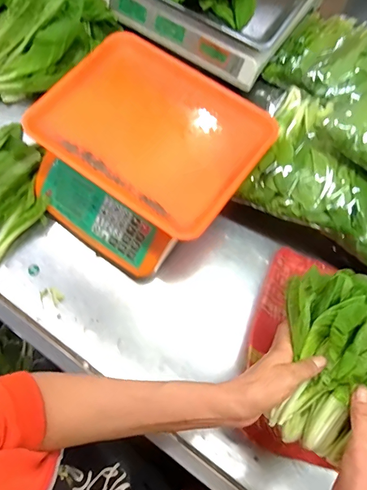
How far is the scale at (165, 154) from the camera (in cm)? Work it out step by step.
Edge pixels: (54, 84), (220, 212)
Physical size: about 31.2 cm
Size in pixels = sqrt((220 - 54)^2 + (212 - 84)^2) = 210 px
Focal length: about 380 px
Distance from the camera = focal length * physical size / size in pixels = 380 * 31.2 / 210 = 56.5 cm
